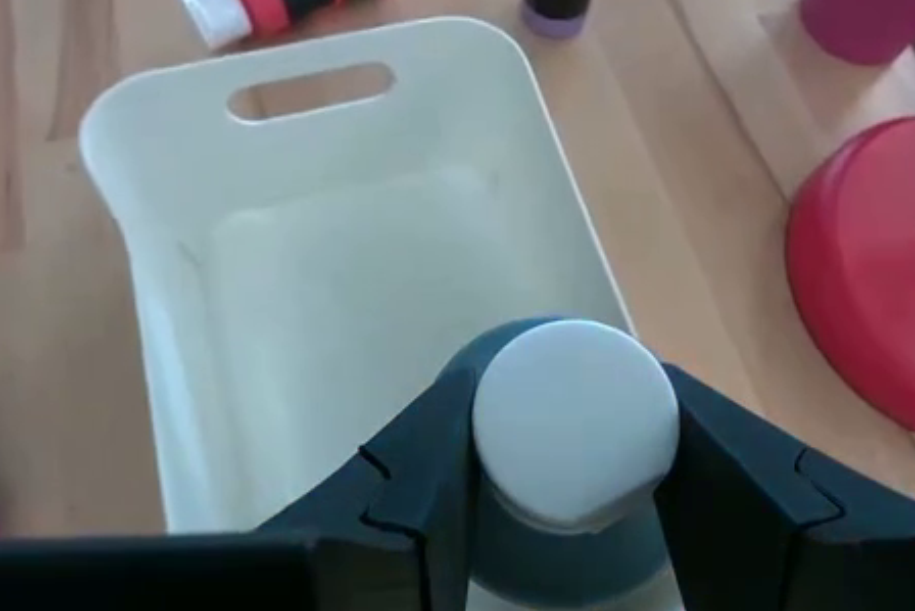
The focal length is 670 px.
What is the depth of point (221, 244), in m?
0.265
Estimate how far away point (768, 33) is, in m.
0.340
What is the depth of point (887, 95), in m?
0.331
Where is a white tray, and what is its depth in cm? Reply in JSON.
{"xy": [356, 229], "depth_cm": 27.4}
